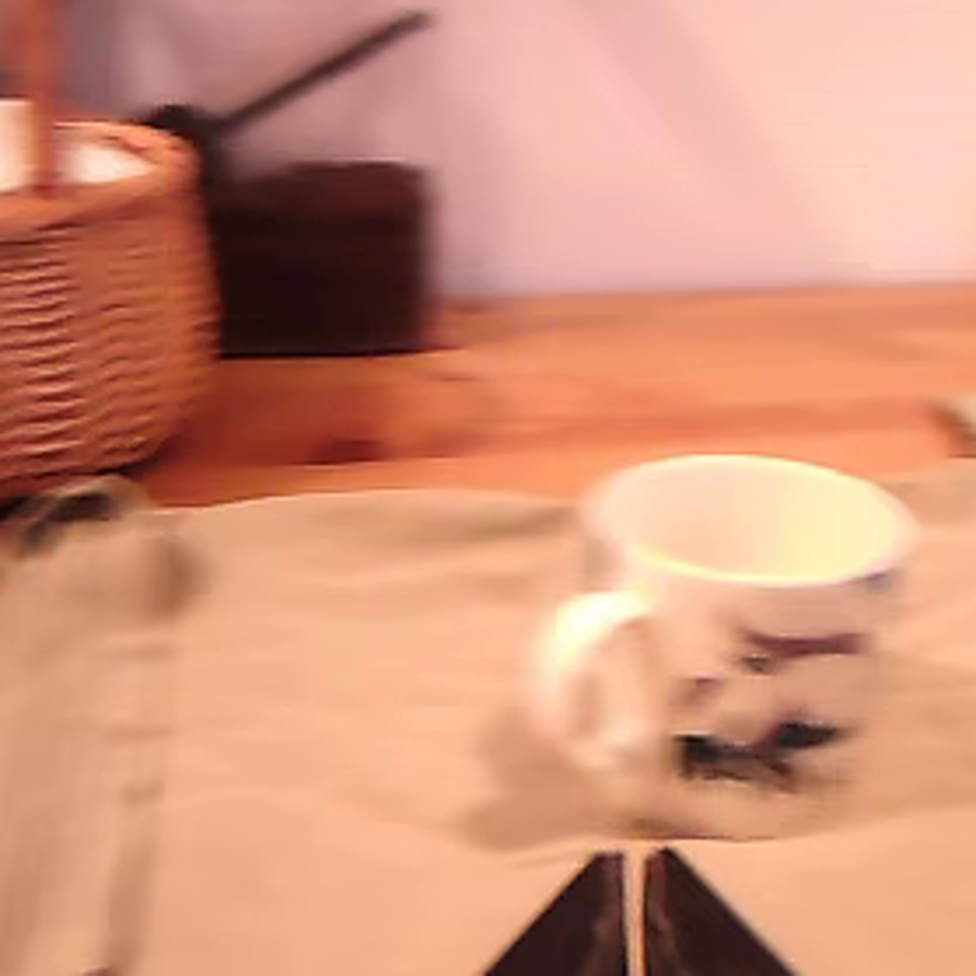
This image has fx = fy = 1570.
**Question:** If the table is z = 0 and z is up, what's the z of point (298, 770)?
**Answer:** 0.0 centimeters.

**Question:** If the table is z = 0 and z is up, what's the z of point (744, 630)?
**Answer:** 5.5 centimeters.

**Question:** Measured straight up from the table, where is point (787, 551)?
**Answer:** 4.5 centimeters.

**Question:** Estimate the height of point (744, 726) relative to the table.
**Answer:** 2.6 centimeters.

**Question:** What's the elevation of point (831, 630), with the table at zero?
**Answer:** 5.4 centimeters.

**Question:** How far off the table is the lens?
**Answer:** 24.3 centimeters.

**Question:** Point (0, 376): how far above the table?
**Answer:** 4.5 centimeters.

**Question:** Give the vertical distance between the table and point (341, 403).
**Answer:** 0.0 centimeters.

